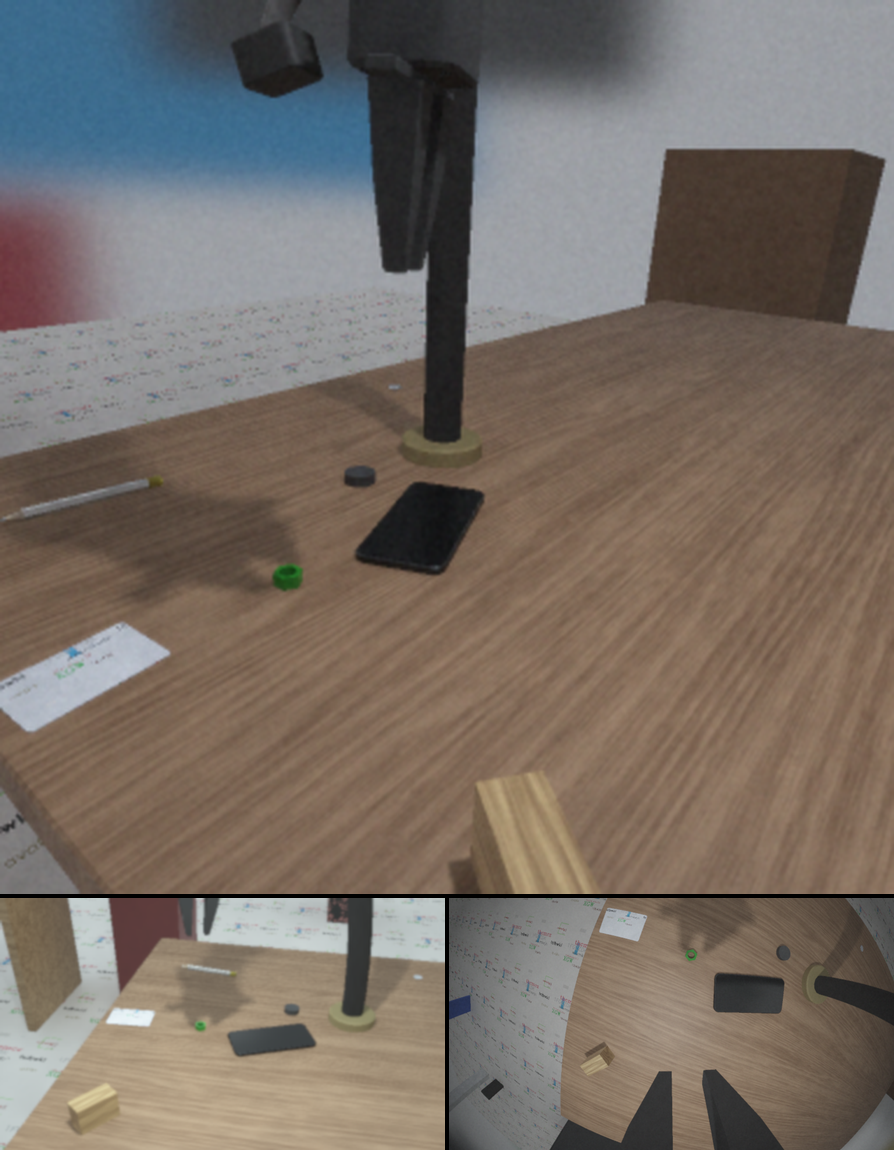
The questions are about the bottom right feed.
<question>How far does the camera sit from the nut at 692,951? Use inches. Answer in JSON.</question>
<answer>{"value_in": 11}</answer>
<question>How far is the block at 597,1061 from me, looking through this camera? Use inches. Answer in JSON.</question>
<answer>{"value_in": 13}</answer>
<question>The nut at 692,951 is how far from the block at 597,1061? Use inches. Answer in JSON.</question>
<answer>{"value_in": 11}</answer>
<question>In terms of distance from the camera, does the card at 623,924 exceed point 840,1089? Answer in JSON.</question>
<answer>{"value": false}</answer>
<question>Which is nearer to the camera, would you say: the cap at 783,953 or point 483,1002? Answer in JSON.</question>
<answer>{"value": "cap at 783,953"}</answer>
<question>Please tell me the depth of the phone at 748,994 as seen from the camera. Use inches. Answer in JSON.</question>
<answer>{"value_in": 12}</answer>
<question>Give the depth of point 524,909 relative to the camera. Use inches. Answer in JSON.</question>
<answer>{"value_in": 31}</answer>
